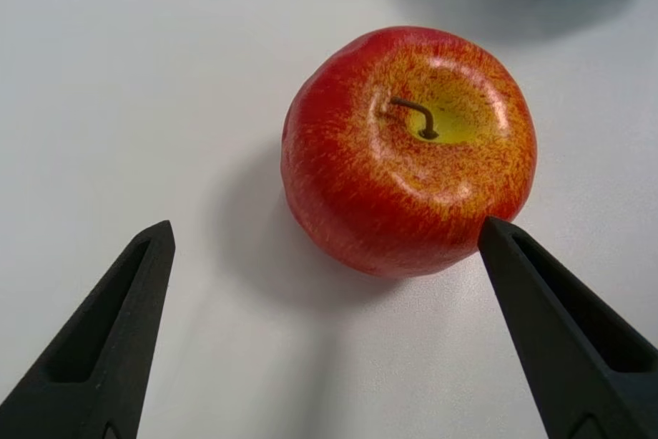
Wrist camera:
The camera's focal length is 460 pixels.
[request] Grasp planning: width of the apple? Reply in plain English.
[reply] The real-world width of the apple is close to 77 mm.
